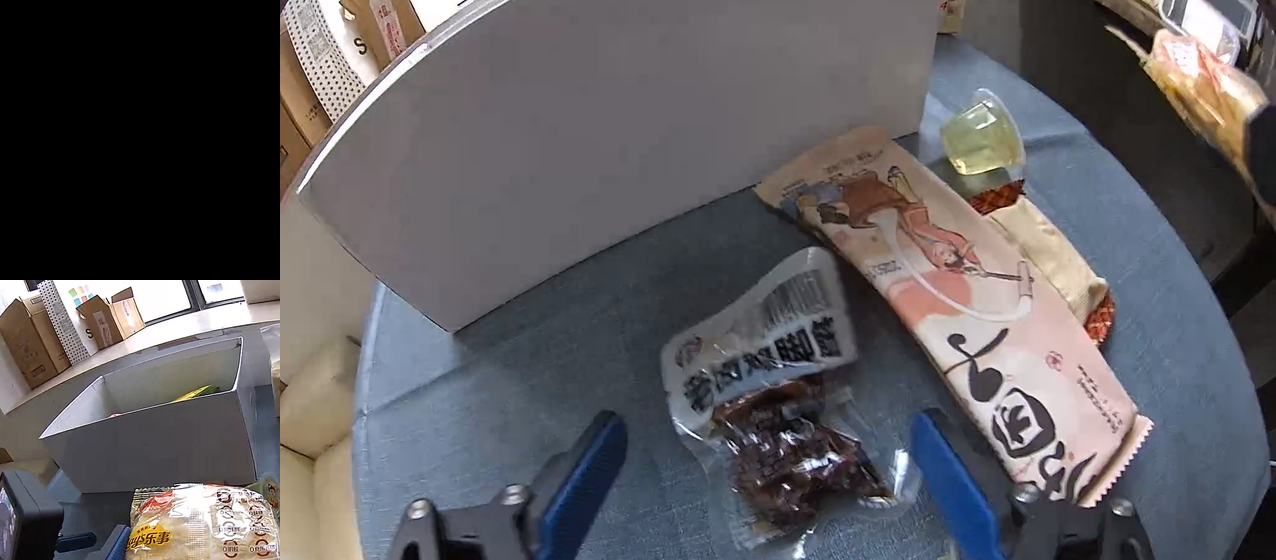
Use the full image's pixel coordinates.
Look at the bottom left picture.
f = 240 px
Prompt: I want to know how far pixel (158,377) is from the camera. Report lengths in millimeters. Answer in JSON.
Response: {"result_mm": 440}

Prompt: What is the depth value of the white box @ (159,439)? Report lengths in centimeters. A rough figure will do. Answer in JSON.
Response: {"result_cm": 25}

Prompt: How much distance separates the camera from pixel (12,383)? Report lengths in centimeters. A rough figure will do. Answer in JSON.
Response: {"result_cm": 97}

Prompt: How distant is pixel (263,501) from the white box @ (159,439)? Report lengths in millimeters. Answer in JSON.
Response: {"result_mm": 159}

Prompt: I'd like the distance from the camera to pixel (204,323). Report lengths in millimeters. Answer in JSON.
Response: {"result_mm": 539}

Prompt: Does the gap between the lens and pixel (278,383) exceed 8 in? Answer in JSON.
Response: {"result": true}

